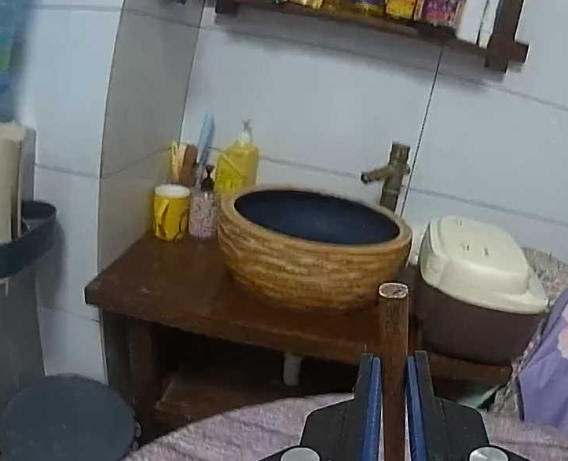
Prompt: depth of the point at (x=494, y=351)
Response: 74.7 cm

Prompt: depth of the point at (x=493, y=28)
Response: 98.5 cm

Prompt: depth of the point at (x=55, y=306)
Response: 93.9 cm

